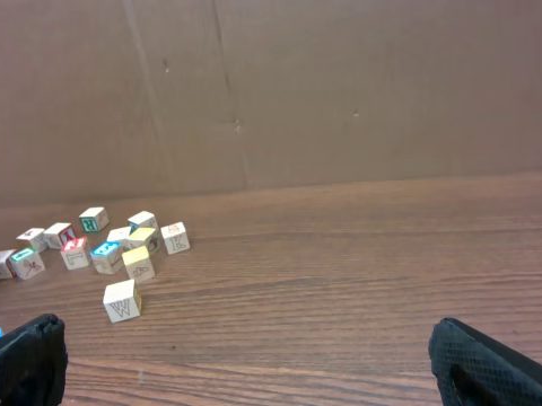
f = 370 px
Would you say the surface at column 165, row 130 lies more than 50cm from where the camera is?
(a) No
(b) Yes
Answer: b
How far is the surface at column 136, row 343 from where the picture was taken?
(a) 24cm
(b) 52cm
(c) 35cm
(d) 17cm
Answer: c
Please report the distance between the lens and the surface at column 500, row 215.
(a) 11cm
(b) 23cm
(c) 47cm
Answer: c
